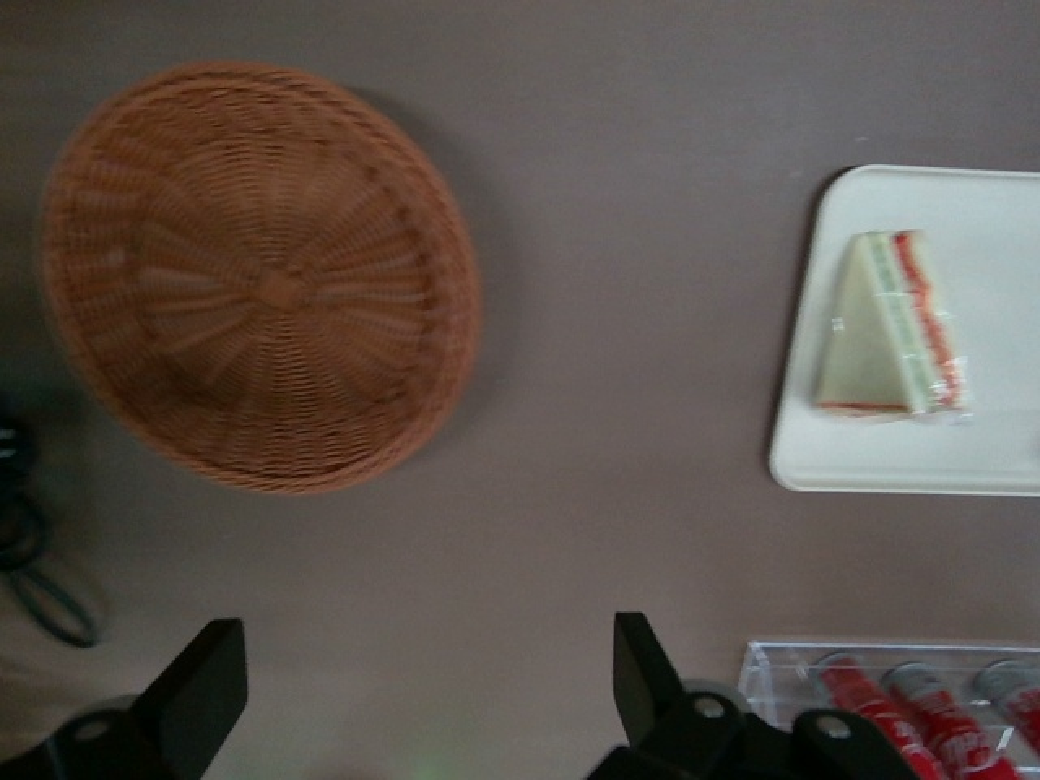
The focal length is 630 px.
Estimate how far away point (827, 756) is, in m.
0.09
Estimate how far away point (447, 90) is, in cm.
43.2
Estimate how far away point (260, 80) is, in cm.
38.1
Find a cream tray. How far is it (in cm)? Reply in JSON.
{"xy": [992, 449], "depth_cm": 53.8}
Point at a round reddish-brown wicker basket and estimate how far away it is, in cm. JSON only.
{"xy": [262, 278], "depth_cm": 46.3}
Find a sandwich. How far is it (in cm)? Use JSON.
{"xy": [889, 324], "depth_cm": 44.2}
